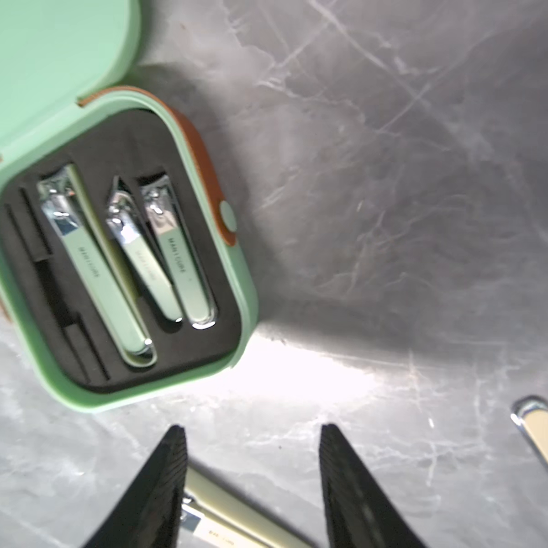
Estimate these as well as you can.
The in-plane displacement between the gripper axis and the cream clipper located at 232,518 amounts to 0.3cm to the left and 7.5cm down.
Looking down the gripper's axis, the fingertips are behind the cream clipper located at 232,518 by 1.8cm.
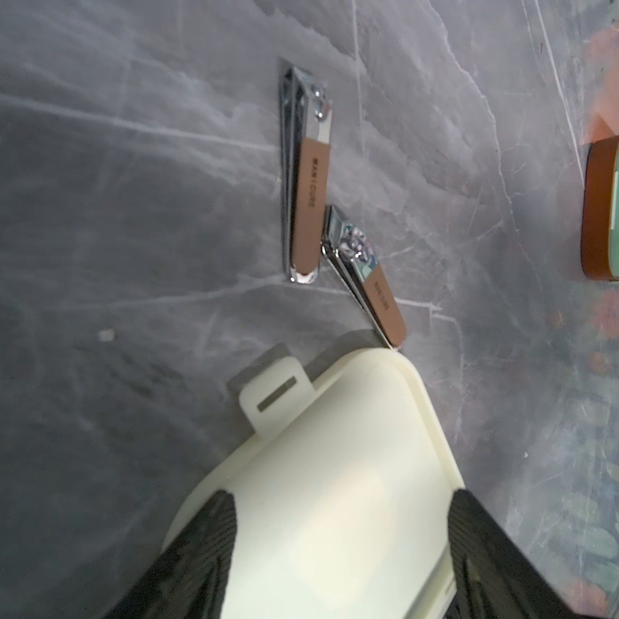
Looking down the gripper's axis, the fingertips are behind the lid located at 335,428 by 3.0cm.
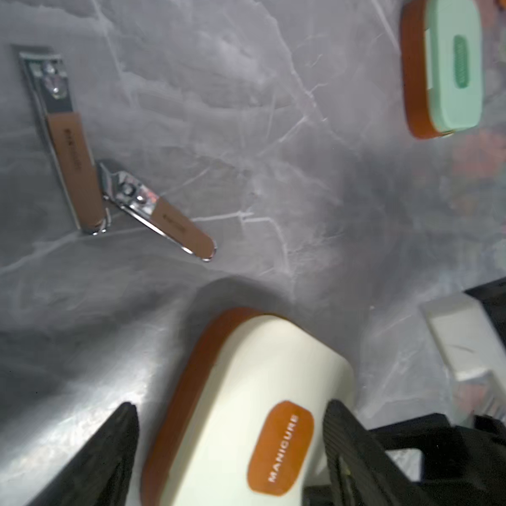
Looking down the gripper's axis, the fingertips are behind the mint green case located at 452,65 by 22.5cm.
